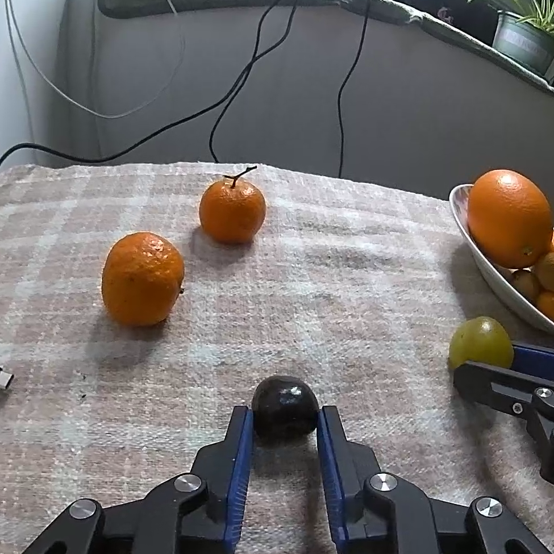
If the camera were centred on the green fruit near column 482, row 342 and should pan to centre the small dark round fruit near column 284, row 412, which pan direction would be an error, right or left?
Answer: Right.
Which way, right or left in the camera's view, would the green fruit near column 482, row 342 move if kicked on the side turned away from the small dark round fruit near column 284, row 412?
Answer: Left.
